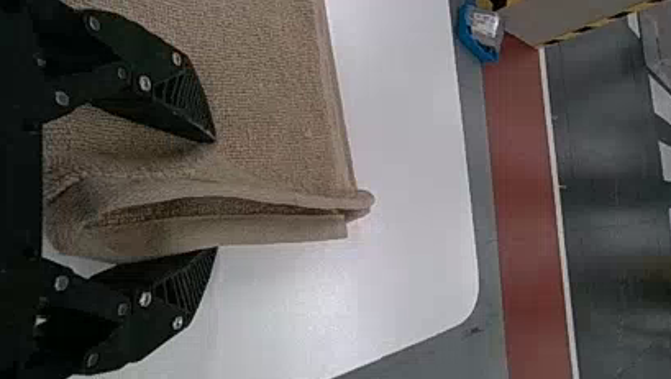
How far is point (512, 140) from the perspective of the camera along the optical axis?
84.74 inches

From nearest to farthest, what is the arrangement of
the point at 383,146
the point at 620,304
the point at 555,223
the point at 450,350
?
1. the point at 383,146
2. the point at 450,350
3. the point at 555,223
4. the point at 620,304

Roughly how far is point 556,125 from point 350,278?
2.944 metres

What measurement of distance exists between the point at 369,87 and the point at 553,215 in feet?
8.527

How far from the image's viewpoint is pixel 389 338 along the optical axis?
0.278 meters

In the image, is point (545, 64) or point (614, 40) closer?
point (545, 64)

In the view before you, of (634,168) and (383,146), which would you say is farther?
(634,168)

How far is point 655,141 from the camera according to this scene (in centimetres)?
480.4

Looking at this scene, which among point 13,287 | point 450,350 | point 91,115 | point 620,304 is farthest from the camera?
point 620,304

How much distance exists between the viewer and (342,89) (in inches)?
10.82

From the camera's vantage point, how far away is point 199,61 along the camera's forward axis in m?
0.195

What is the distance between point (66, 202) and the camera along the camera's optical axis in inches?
5.82

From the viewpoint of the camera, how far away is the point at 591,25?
7.261ft

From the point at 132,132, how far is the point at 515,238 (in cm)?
223.1

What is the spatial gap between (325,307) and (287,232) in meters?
0.066

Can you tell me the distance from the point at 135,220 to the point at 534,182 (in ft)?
8.269

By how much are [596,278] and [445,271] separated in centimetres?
325.9

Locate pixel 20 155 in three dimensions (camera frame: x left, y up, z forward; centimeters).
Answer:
(8.7, 1.0, 9.8)

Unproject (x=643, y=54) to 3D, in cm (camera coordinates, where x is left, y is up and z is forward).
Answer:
(-432.4, 188.8, 489.5)

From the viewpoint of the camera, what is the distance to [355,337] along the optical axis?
25.7 cm

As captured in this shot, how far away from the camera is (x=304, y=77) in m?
0.236

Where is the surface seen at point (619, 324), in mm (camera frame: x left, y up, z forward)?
(-2474, -1173, 3047)

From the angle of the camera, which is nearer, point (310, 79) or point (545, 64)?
point (310, 79)
